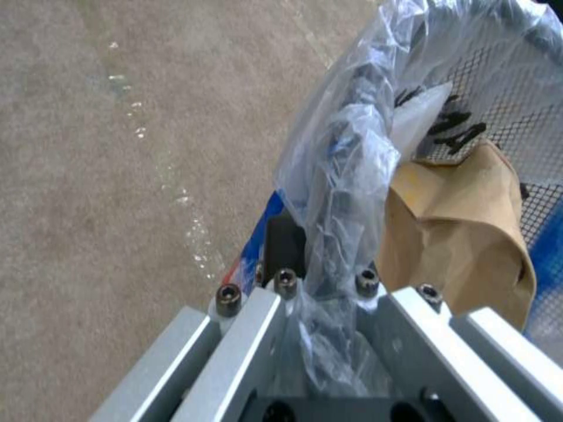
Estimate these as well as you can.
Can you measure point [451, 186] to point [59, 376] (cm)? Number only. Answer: 43.7
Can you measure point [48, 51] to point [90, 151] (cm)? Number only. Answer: 18.8
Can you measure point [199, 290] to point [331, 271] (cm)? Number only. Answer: 38.8
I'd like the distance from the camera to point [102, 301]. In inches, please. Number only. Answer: 15.5
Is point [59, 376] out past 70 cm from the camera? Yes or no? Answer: no
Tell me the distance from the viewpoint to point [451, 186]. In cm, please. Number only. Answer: 15.5
